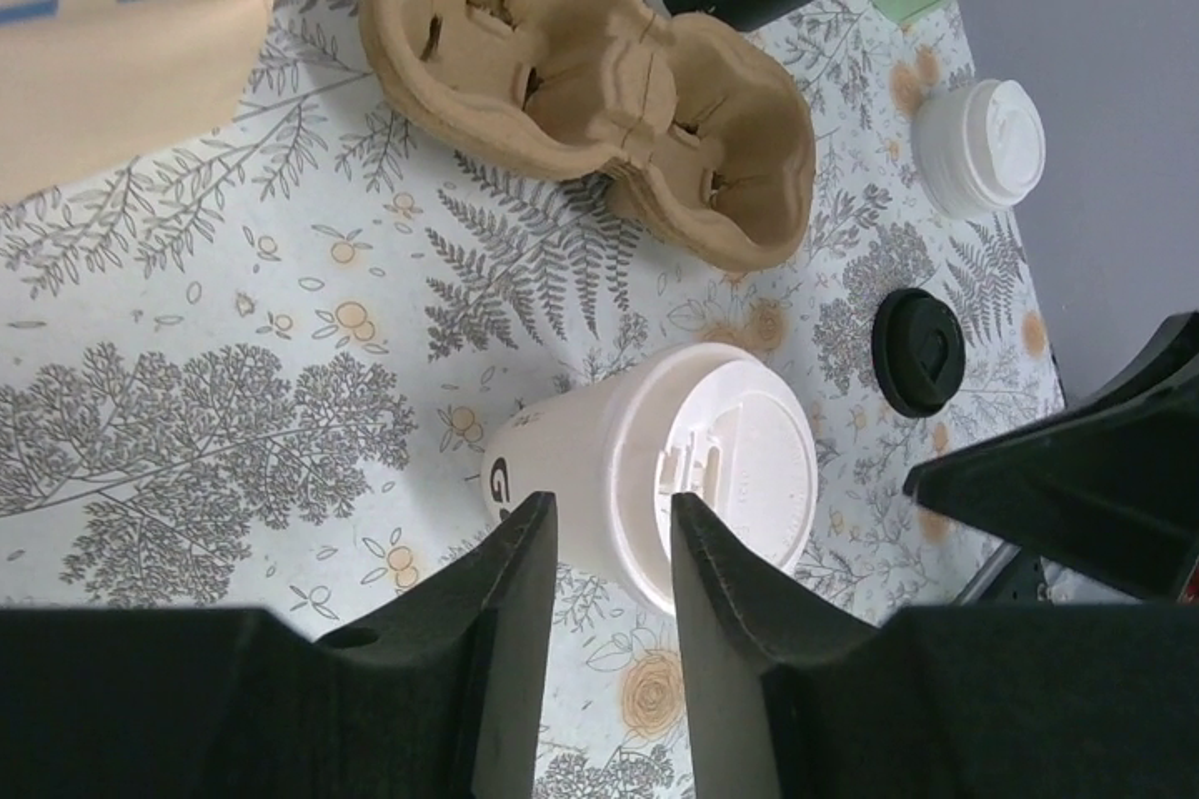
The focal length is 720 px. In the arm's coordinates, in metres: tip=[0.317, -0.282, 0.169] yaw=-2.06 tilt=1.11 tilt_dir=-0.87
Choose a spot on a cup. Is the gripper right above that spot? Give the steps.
Cup: pixel (688, 425)
Spot straight below the gripper: (372, 490)
Offset right in the image ≈ 0.049 m
Offset up in the image ≈ 0.019 m
Image right, in the arm's axes = (cos(yaw), sin(yaw)) = (cos(-2.06), sin(-2.06)) = (-0.470, -0.883)
Image up, in the arm's axes = (-sin(yaw), cos(yaw)) = (0.883, -0.470)
Move = offset right * image right + offset up * image up = 0.049 * (-0.470, -0.883) + 0.019 * (0.883, -0.470) = (-0.006, -0.052) m
Target = tip + move = (0.317, -0.282) + (-0.006, -0.052) = (0.311, -0.334) m
Distance to move = sqrt((-0.006)^2 + (-0.052)^2) = 0.052 m
Lined up (within 0.02 m)? 0.052 >= 0.02, so no
